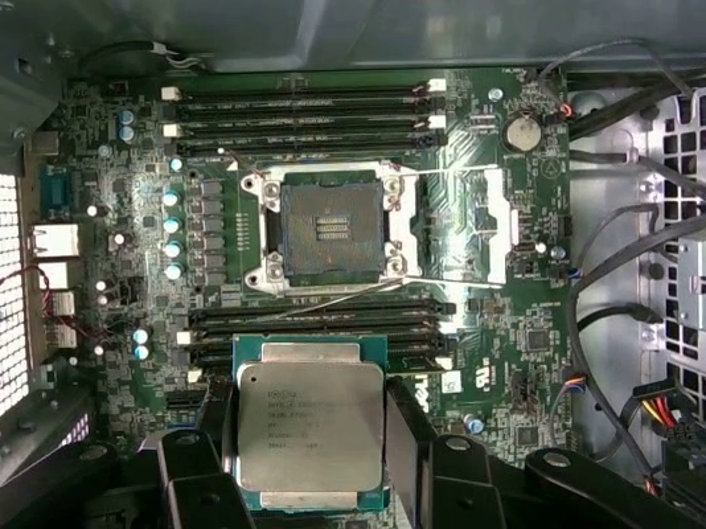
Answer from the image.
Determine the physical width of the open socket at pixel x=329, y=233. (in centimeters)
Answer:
approx. 8.6 centimeters
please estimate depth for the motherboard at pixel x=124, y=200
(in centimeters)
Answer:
approx. 30.3 centimeters
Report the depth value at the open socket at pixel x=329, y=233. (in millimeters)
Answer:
approx. 304 millimeters
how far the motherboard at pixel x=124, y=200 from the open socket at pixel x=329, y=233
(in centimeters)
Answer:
approx. 12.0 centimeters
